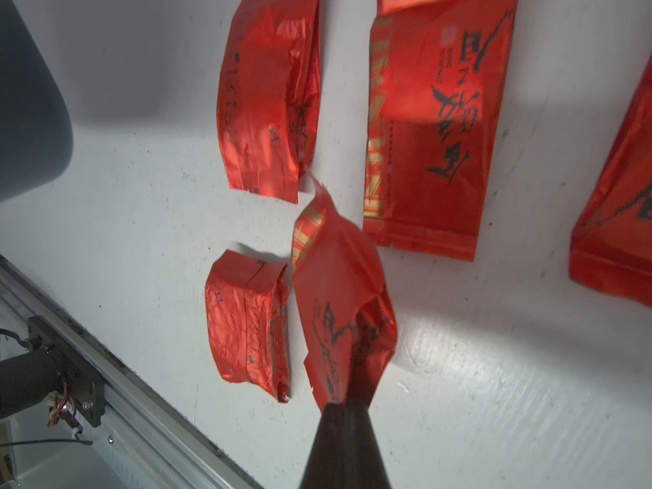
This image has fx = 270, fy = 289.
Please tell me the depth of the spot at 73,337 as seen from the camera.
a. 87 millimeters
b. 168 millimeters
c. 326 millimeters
c. 326 millimeters

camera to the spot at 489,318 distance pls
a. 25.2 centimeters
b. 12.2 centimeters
b. 12.2 centimeters

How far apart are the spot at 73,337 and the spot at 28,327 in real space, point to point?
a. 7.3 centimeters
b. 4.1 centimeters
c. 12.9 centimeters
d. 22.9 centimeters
c. 12.9 centimeters

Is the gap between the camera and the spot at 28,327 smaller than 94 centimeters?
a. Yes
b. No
a. Yes

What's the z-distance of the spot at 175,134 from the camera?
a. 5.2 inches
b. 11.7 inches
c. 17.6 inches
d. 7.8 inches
d. 7.8 inches

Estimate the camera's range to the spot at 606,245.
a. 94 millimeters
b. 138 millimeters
a. 94 millimeters

